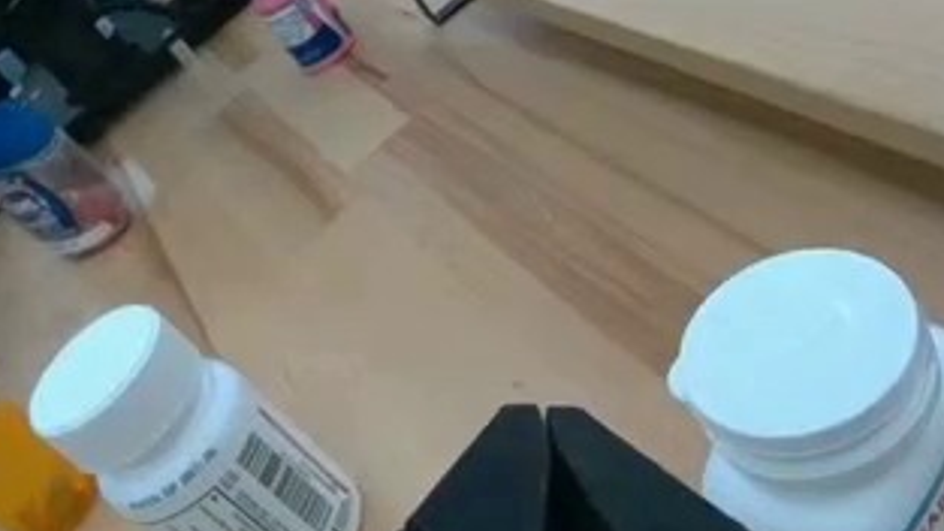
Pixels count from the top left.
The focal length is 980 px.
Question: Relative to the white-capped white bottle located at (830,387), is the camera's pointing error a leftward one?
Answer: yes

Question: If the camera may only move in a straight line, which of the white-capped white bottle located at (830,387) or the small white-capped bottle located at (218,478) is the longer trip to bump?
Answer: the small white-capped bottle

Question: Which of the white cap located at (119,387) or the white-capped white bottle located at (830,387) could the wrist camera touch with a shorter straight move?
Answer: the white-capped white bottle

Question: Split the photo with one vertical cut so the white-capped white bottle located at (830,387) and the small white-capped bottle located at (218,478) land in different parts: is the small white-capped bottle located at (218,478) in the right or left part?
Answer: left

Question: Which side should I shove the white cap located at (119,387) from, right or left, so it slides out of the frame across the closer side edge?
Answer: right

